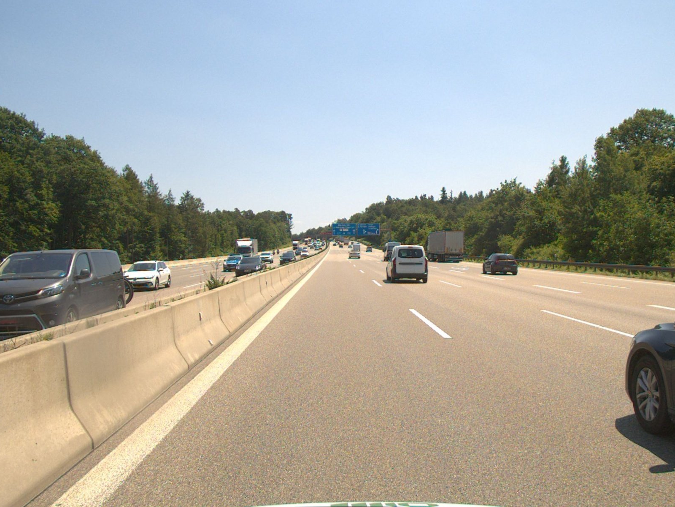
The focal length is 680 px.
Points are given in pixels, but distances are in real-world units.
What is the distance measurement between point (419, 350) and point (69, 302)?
8485mm

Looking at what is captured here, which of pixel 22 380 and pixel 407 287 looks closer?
pixel 22 380

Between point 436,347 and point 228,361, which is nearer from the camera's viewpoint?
point 228,361

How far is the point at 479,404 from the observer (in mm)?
6886

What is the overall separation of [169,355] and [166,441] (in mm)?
2786

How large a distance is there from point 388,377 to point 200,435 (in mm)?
3295

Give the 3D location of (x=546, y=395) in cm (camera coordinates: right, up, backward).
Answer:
(227, -147, -734)

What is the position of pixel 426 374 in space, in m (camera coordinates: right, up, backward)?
(1.12, -1.45, -8.58)

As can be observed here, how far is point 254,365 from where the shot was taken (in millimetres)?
9201

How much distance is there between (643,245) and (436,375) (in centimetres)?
5247

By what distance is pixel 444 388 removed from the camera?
25.3 ft

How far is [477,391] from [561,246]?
6778 centimetres

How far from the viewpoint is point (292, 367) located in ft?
30.0

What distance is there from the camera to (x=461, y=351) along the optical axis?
417 inches

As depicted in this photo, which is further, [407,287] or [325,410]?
[407,287]

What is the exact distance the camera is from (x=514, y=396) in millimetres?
7323

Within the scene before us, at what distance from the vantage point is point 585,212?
68517 millimetres

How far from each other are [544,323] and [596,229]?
181ft

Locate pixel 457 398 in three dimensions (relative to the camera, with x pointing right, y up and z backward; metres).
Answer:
(1.28, -1.46, -7.21)

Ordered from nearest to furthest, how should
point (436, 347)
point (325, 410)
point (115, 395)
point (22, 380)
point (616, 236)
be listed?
point (22, 380) → point (115, 395) → point (325, 410) → point (436, 347) → point (616, 236)

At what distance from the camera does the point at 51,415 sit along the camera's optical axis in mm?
4847

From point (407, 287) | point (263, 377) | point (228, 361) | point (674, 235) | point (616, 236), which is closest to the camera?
point (263, 377)

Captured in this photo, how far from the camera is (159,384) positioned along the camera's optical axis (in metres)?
7.23
